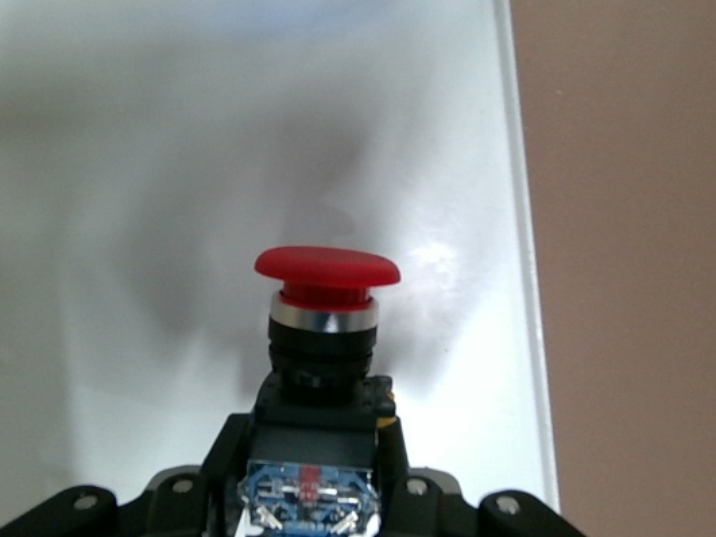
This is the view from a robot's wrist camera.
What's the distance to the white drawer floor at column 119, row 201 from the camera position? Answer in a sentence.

The white drawer floor at column 119, row 201 sits about 7.4 inches away.

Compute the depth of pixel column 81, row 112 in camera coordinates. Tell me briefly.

About 7.3 inches from the camera.

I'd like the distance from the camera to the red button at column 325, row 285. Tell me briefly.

Roughly 5.2 inches.

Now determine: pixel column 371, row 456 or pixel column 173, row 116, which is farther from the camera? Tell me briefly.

Looks like pixel column 173, row 116.

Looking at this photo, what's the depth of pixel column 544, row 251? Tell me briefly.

About 9.4 inches from the camera.

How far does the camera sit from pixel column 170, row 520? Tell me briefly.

4.1 inches, roughly.

